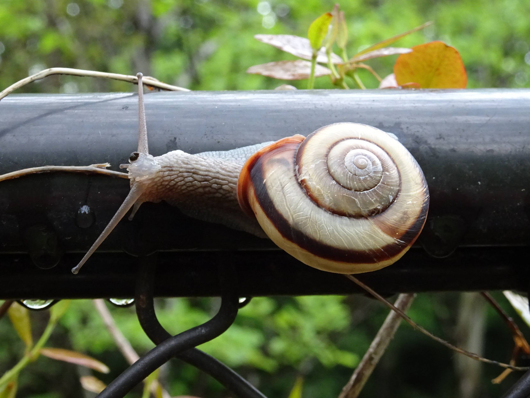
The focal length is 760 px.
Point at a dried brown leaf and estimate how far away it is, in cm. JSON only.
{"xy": [297, 47], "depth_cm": 15.9}
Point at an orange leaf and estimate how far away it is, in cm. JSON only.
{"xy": [431, 67], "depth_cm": 15.3}
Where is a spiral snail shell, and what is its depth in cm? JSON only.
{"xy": [337, 197], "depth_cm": 13.1}
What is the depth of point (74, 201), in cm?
11.6
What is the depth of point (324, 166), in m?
0.13
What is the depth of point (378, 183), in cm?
13.1
